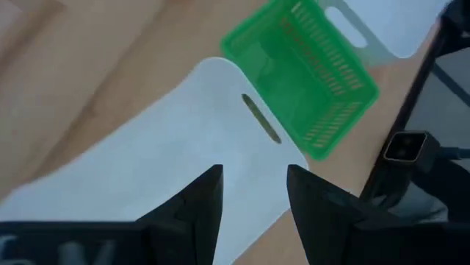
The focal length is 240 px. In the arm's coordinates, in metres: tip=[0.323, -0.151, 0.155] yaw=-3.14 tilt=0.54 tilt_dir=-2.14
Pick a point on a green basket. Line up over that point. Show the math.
Green basket: at (302, 76)
Where the gripper would land: (200, 166)
Gap right in the image ≈ 0.128 m
Gap up in the image ≈ 0.113 m
Image right, in the arm's axes = (cos(yaw), sin(yaw)) = (cos(-3.14), sin(-3.14)) = (-1.000, -0.002)
Image up, in the arm's axes = (-sin(yaw), cos(yaw)) = (0.002, -1.000)
Move = gap right * image right + gap up * image up = 0.128 * (-1.000, -0.002) + 0.113 * (0.002, -1.000) = (-0.128, -0.113) m
New position = tip + move = (0.323, -0.151) + (-0.128, -0.113) = (0.195, -0.264) m
Length of the move = sqrt((-0.128)^2 + (-0.113)^2) = 0.171 m
Lined up before moving (within 0.02 m)? 0.171 >= 0.02, so no
